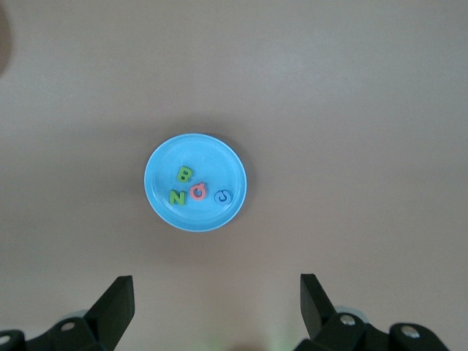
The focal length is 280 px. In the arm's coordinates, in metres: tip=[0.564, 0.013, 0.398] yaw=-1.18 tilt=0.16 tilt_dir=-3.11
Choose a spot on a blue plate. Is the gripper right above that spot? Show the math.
Blue plate: pixel (195, 178)
Where the gripper would land: (239, 153)
Gap right in the image ≈ -0.087 m
Gap up in the image ≈ -0.051 m
Image right, in the arm's axes = (cos(yaw), sin(yaw)) = (cos(-1.18), sin(-1.18)) = (0.381, -0.925)
Image up, in the arm's axes = (-sin(yaw), cos(yaw)) = (0.925, 0.381)
Move = gap right · image right + gap up · image up = -0.087 · (0.381, -0.925) + (-0.051) · (0.925, 0.381) = (-0.080, 0.061) m
Goal = tip + move = (0.564, 0.013) + (-0.080, 0.061) = (0.484, 0.074) m
Length of the move = √((-0.080)² + 0.061²) = 0.101 m
Lined up (within 0.02 m)? 0.101 ≥ 0.02, so no
